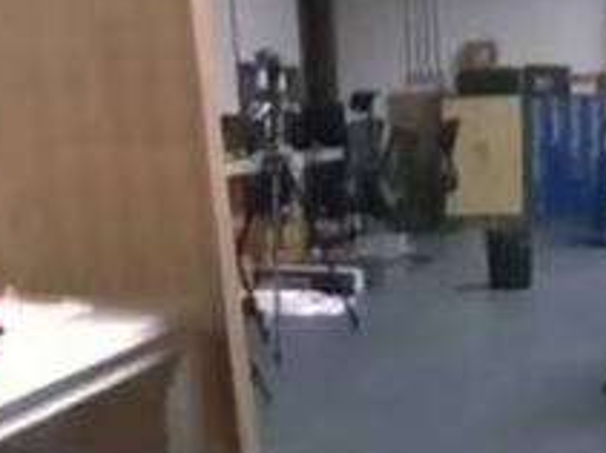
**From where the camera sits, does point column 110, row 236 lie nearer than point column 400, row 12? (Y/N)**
Y

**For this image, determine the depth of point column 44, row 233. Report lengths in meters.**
1.65 m

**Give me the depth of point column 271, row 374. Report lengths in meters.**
3.80 m

